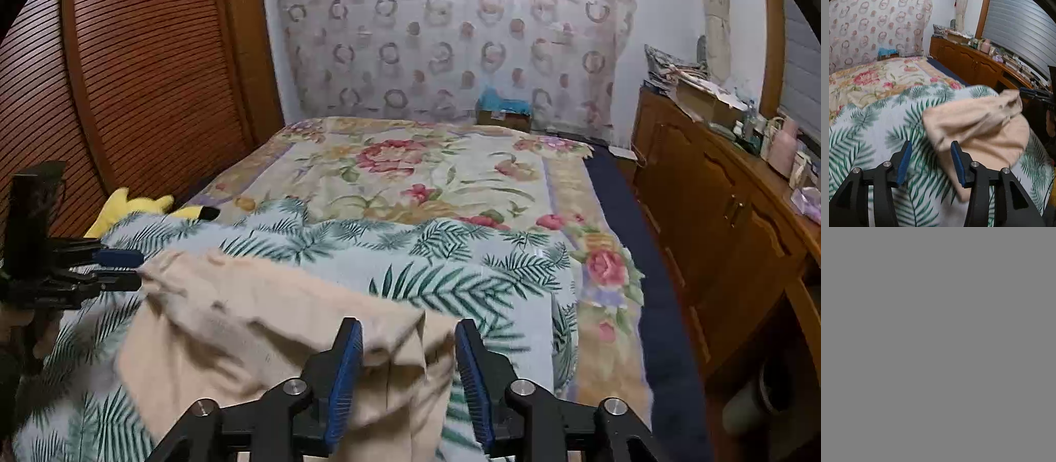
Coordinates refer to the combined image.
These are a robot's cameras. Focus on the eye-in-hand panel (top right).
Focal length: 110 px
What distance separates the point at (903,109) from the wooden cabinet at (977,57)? Roughly 133.6 cm
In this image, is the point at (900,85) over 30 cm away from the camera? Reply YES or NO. YES
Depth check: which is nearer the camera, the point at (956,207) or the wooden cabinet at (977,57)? The point at (956,207)
